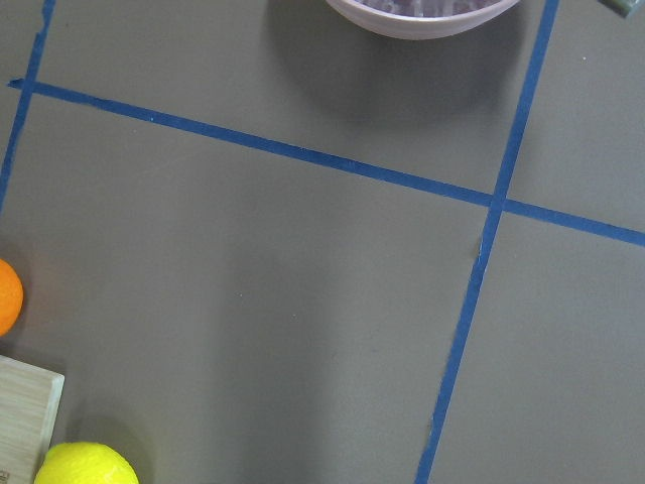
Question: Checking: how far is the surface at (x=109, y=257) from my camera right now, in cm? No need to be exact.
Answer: 39 cm

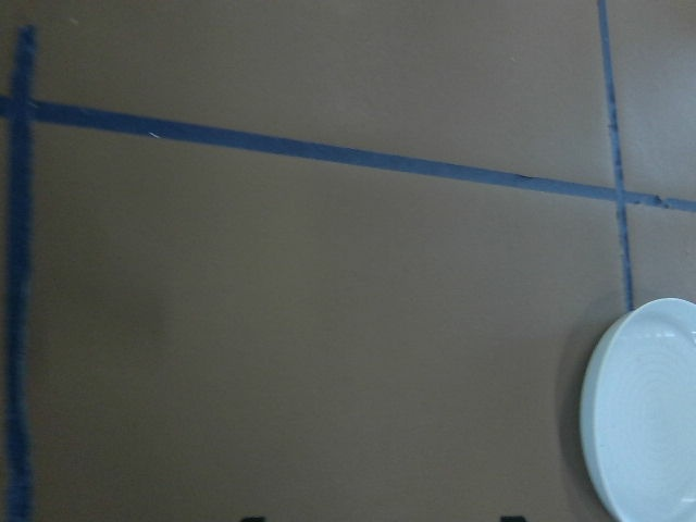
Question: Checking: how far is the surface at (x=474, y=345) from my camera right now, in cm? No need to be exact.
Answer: 33 cm

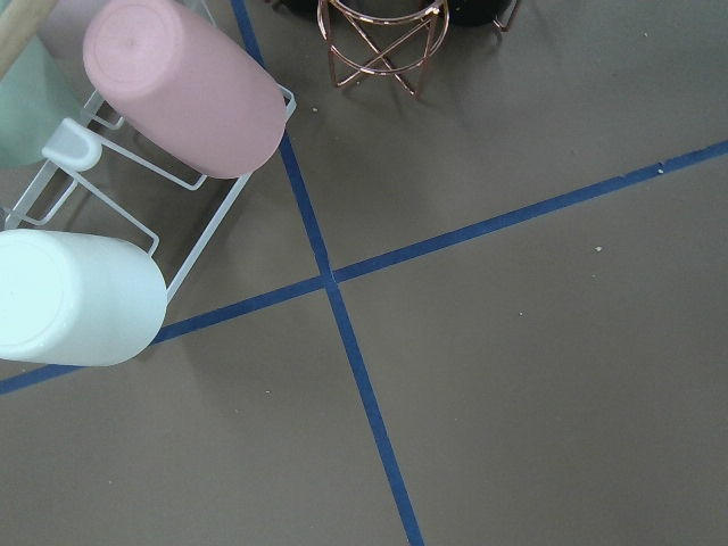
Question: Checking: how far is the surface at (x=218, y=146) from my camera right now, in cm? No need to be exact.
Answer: 30 cm

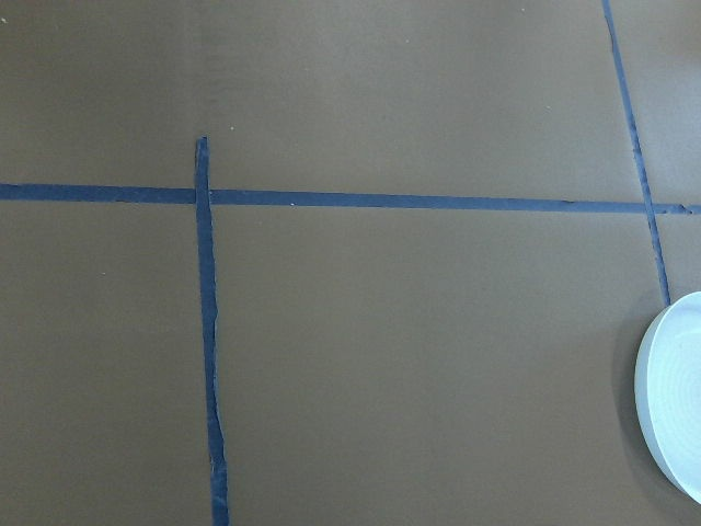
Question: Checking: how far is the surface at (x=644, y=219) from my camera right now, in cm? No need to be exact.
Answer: 47 cm

